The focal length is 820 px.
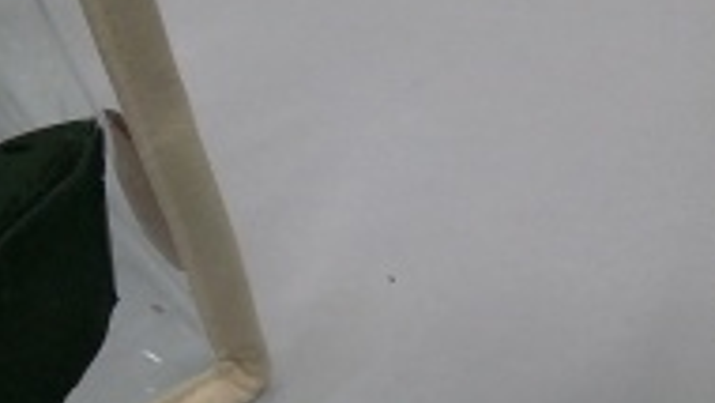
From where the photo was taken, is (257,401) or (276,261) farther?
(276,261)

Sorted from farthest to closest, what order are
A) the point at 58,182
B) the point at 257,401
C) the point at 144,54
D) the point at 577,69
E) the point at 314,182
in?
the point at 577,69, the point at 314,182, the point at 257,401, the point at 144,54, the point at 58,182

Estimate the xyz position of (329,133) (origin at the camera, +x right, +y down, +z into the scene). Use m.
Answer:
(-0.008, -0.019, 0.232)

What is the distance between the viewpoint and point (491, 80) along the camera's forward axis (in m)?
0.244

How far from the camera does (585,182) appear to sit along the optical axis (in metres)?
0.206

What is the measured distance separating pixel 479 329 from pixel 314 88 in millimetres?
105

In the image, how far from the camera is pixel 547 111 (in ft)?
0.755

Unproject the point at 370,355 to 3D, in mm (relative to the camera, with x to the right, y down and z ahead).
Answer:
(3, 32, 172)

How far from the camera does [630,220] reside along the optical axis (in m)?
0.195

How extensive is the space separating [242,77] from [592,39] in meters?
0.112

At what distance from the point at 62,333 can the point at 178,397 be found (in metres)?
0.083

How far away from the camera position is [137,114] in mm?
129

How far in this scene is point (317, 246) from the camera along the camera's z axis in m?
0.199

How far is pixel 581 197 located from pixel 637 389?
0.186 ft

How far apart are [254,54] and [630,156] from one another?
12.5 cm

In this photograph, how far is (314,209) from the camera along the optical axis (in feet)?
0.687

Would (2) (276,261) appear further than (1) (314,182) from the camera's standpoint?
No

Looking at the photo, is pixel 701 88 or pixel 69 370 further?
pixel 701 88

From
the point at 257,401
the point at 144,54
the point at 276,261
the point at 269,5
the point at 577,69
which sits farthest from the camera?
the point at 269,5

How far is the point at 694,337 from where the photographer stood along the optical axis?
168 millimetres

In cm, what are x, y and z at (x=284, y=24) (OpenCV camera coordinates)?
(-2.5, -6.2, 28.2)

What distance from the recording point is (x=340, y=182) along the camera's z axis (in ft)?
0.708
